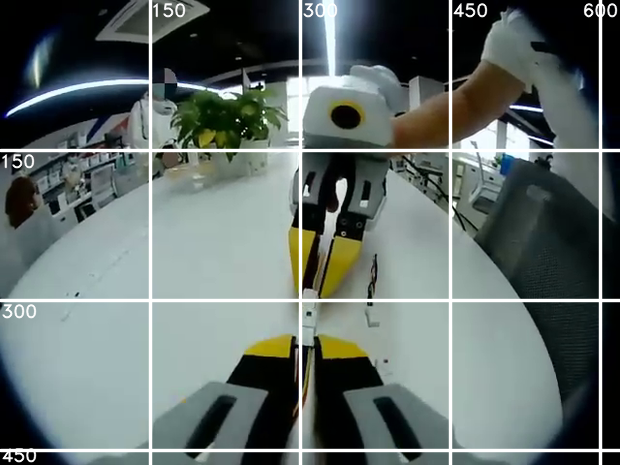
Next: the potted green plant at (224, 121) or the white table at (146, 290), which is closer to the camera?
the white table
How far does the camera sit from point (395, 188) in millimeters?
477 millimetres
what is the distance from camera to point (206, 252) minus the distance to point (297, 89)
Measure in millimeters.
-3963 millimetres
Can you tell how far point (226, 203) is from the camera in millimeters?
405 millimetres
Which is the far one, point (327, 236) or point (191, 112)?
point (191, 112)
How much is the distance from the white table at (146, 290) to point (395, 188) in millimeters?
542 millimetres
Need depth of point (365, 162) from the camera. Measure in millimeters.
174 millimetres
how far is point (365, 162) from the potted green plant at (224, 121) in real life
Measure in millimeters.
490 millimetres
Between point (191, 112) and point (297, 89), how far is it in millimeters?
5139 millimetres
